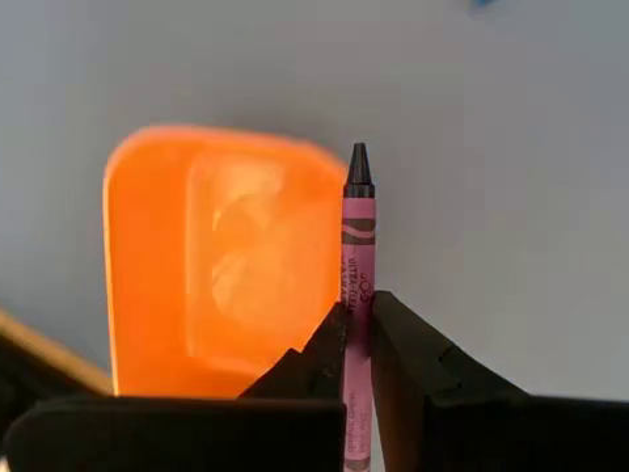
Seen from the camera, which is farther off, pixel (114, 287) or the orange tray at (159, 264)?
the orange tray at (159, 264)
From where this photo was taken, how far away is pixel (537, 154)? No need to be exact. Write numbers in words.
one hundred ninety-eight millimetres
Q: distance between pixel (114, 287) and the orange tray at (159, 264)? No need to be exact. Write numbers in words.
thirty-three millimetres
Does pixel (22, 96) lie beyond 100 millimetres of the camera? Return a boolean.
true
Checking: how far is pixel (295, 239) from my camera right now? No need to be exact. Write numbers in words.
two hundred twenty-two millimetres
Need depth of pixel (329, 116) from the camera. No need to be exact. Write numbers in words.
two hundred five millimetres
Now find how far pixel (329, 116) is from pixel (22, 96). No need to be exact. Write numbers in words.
one hundred sixty-six millimetres
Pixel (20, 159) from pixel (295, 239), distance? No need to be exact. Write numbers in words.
one hundred sixty-four millimetres
